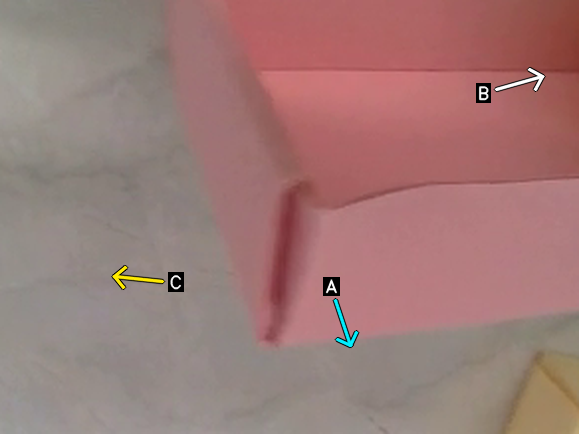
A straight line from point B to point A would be 132 mm long.
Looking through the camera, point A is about 314 mm away.
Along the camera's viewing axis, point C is 284 mm out.
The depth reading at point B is 243 mm.
